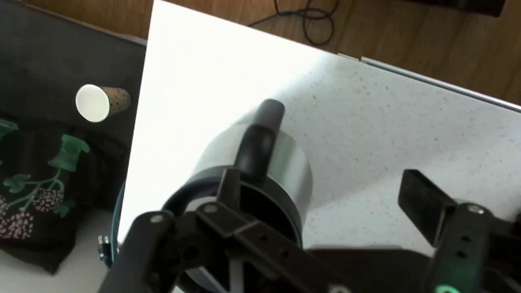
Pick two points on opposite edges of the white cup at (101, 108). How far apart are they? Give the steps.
Physical size ≈ 8.5 cm
Opposite edges: (100, 121), (104, 87)
Size in the image = √((104 - 100)² + (121 - 87)²) = 34 px
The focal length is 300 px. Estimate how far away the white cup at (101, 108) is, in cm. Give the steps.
Depth = focal length · physical size / size in the image = 300 · 8.5 / 34 = 75.0 cm
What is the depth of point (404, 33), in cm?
116.5
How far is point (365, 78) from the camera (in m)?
0.369
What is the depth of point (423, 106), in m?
0.370
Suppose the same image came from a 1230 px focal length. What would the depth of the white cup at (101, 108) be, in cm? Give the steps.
Depth = focal length · physical size / size in the image = 1230 · 8.5 / 34 = 307.5 cm
